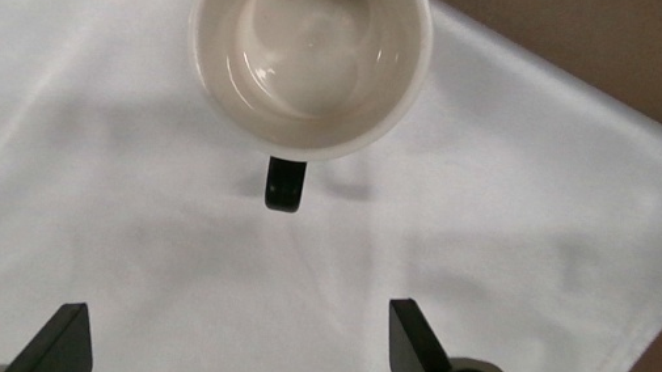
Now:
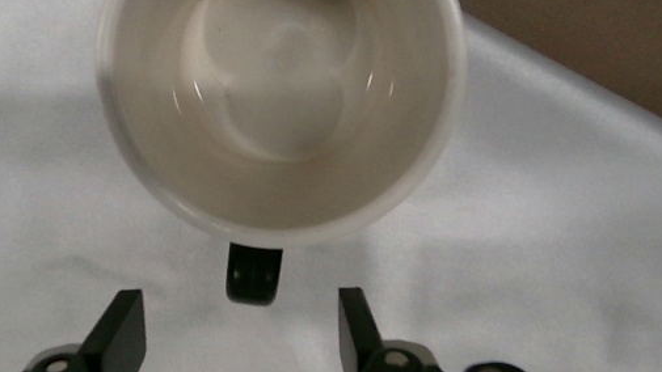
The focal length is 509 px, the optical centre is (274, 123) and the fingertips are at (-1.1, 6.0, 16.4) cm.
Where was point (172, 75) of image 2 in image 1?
[229, 50]
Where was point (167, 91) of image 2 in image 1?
[225, 61]
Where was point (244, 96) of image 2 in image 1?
[282, 67]
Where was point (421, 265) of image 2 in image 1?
[414, 205]
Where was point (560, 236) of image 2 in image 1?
[527, 187]
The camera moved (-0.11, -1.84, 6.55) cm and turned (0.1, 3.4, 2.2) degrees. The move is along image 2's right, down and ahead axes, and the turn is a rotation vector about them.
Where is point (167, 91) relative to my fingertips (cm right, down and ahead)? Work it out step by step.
In image 1: (225, 61)
Lens distortion: small
Without the rotation = (225, 61) rotated by (-0.1, -3.4, -2.2) degrees = (192, 64)
Shift in y = 64 - 91 = -27 px
Pixels from centre = 64 - 123 = -59 px
Depth = (focal length × move down - pixels from centre × move ahead) / shift = (509 × (-1.84) - (-59) × 6.55) / (-27) = (-936.56 - (-386.45)) / (-27) = -550.11 / (-27) = 20.4 cm
Right of the camera = (x - centre x) × depth / focal length = (167 - 274) × 20.4 / 509 = -4.3 cm
Down from the camera = (y - centre y) × depth / focal length = (91 - 123) × 20.4 / 509 = -1.3 cm
Offset = (right, down, depth) - fingertips = (-4.3, -1.3, 20.4) - (-1.1, 6.0, 16.4) = (-3.2, -7.3, 4.0) cm
Between the fingers? no
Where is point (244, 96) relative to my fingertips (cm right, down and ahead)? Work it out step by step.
In image 1: (282, 67)
Lens distortion: small
Without the rotation = (282, 67) rotated by (-0.1, -3.4, -2.2) degrees = (250, 68)
Shift in y = 68 - 96 = -28 px
Pixels from centre = 68 - 123 = -55 px
Depth = (focal length × move down - pixels from centre × move ahead) / shift = (509 × (-1.84) - (-55) × 6.55) / (-28) = (-936.56 - (-360.25)) / (-28) = -576.31 / (-28) = 20.6 cm
Right of the camera = (x - centre x) × depth / focal length = (244 - 274) × 20.6 / 509 = -1.2 cm
Down from the camera = (y - centre y) × depth / focal length = (96 - 123) × 20.6 / 509 = -1.1 cm
Offset = (right, down, depth) - fingertips = (-1.2, -1.1, 20.6) - (-1.1, 6.0, 16.4) = (-0.1, -7.1, 4.2) cm
Between the fingers? no
